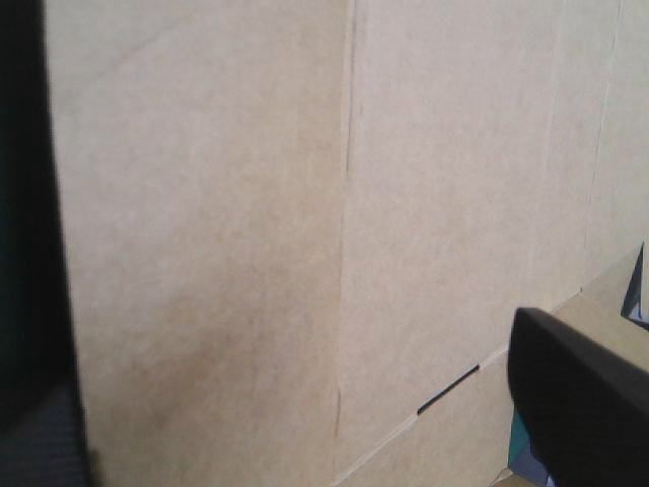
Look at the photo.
1. Find the distance between the box at pixel (255, 203) and the camera. (in cm)
14.1 centimeters
2. depth of the spot at (345, 170)
(in cm)
16.6 centimeters
3. Where along the depth axis is the spot at (332, 109), counting from the camera? (in cm)
15.5 centimeters
4. Ranking the spot at (110, 87) and the spot at (186, 222) by distance from the camera, which comes out farther?
the spot at (186, 222)
5. Tell me the distance from the viewpoint to the spot at (126, 419). (in cm)
11.1 centimeters
6. Would the spot at (219, 27) be more than 30 centimeters from the camera in this shot?
no
7. From this vantage point, how far off is the spot at (165, 229)? (in cm)
12.2 centimeters
